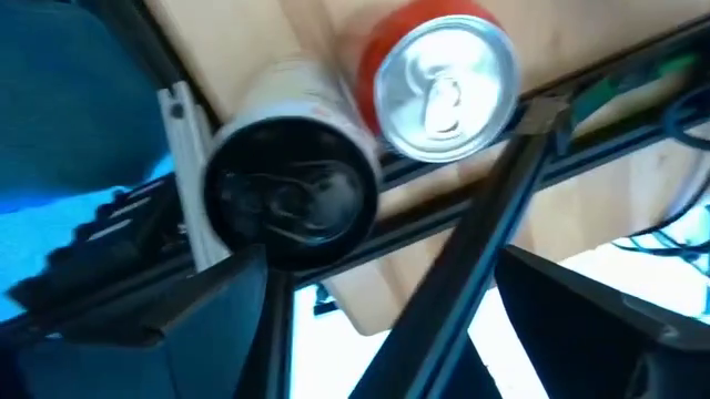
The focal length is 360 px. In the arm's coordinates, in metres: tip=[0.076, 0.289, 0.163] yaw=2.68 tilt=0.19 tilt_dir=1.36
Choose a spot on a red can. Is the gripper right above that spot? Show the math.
Red can: at (437, 81)
Spot straight below the gripper: (356, 102)
Gap right in the picture ≈ 0.023 m
Gap up in the picture ≈ 0.042 m
Picture right, in the arm's axes = (cos(yaw), sin(yaw)) = (cos(2.68), sin(2.68)) = (-0.895, 0.445)
Picture up, in the arm's axes = (-sin(yaw), cos(yaw)) = (-0.445, -0.895)
Move = gap right · picture right + gap up · picture up = 0.023 · (-0.895, 0.445) + 0.042 · (-0.445, -0.895) = (-0.039, -0.027) m
New position = tip + move = (0.076, 0.289) + (-0.039, -0.027) = (0.037, 0.262) m
Distance to move = √((-0.039)² + (-0.027)²) = 0.047 m
Lined up (within 0.02 m)? 0.047 ≥ 0.02, so no
